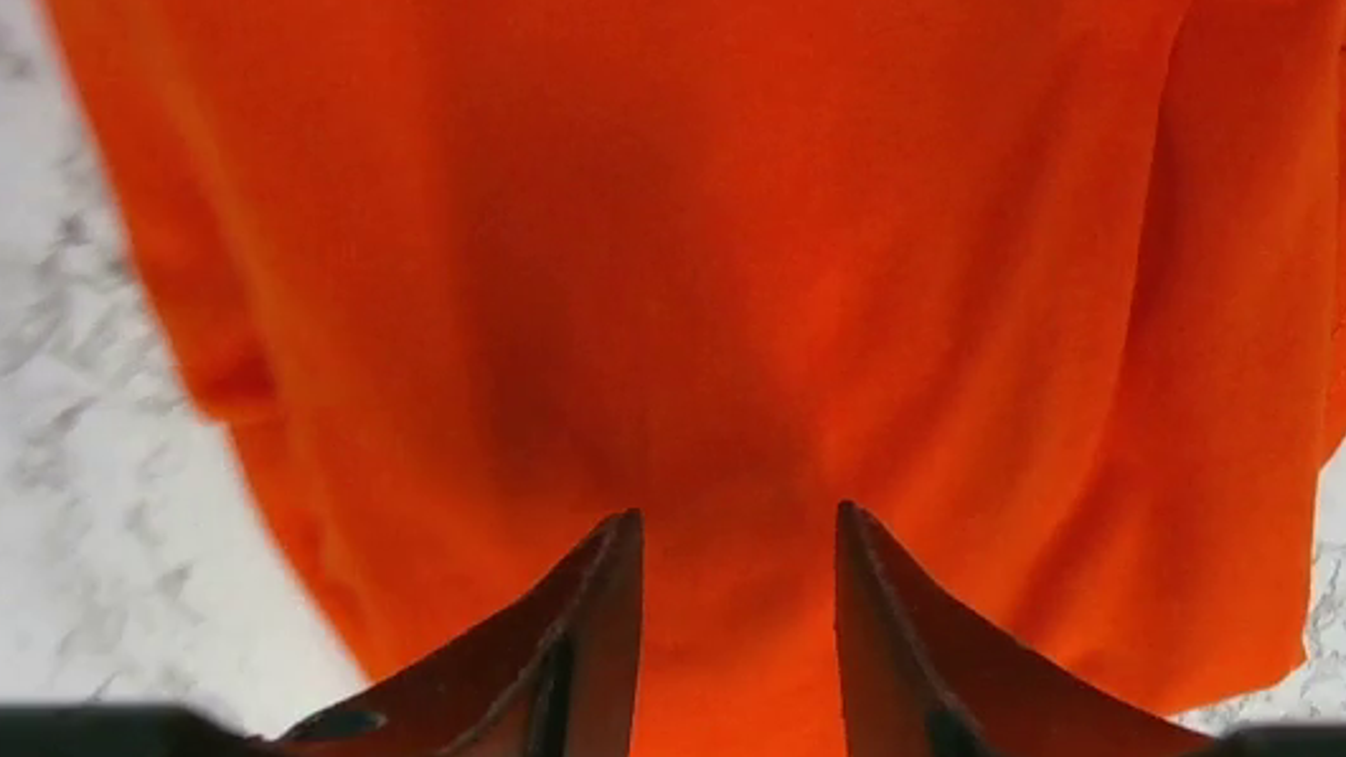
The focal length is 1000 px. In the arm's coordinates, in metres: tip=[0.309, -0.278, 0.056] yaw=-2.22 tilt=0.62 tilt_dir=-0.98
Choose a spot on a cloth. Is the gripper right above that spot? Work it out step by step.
Cloth: at (994, 171)
Spot straight below the gripper: (720, 506)
Gap right in the image ≈ 0.046 m
Gap up in the image ≈ 0.051 m
Image right, in the arm's axes = (cos(yaw), sin(yaw)) = (cos(-2.22), sin(-2.22)) = (-0.605, -0.797)
Image up, in the arm's axes = (-sin(yaw), cos(yaw)) = (0.797, -0.605)
Move = gap right * image right + gap up * image up = 0.046 * (-0.605, -0.797) + 0.051 * (0.797, -0.605) = (0.013, -0.068) m
Goal = tip + move = (0.309, -0.278) + (0.013, -0.068) = (0.322, -0.346) m
Length of the move = sqrt(0.013^2 + (-0.068)^2) = 0.069 m
Lined up (within 0.02 m)? 0.069 >= 0.02, so no
